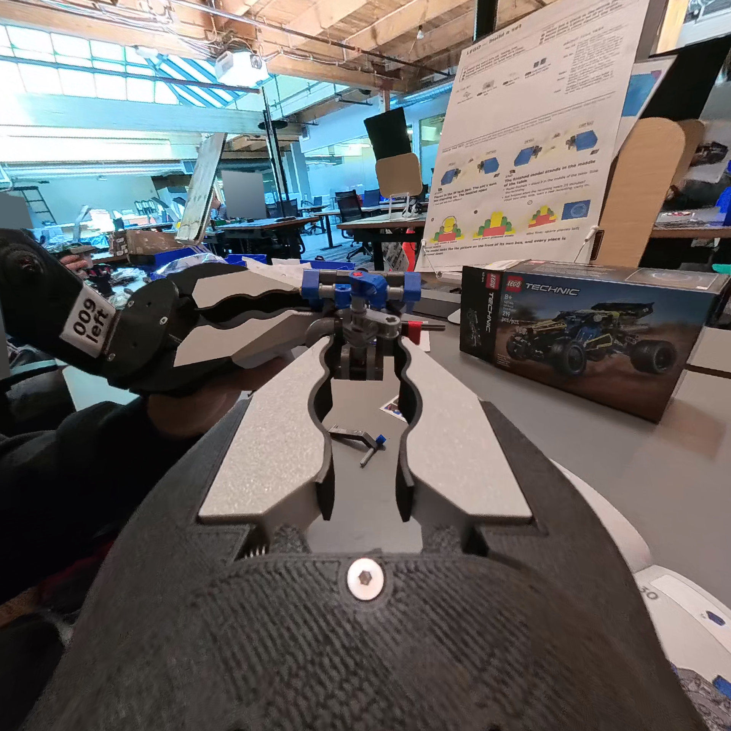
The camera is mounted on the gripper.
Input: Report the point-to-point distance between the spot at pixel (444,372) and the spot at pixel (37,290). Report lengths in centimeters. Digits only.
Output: 20.7
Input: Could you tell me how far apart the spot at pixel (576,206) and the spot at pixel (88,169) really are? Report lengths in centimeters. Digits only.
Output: 712.1
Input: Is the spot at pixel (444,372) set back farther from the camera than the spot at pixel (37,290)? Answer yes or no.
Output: No.
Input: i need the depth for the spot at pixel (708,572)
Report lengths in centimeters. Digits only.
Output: 20.7
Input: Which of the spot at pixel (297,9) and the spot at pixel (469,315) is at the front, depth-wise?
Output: spot at pixel (469,315)
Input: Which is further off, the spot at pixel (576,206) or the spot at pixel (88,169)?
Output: spot at pixel (88,169)
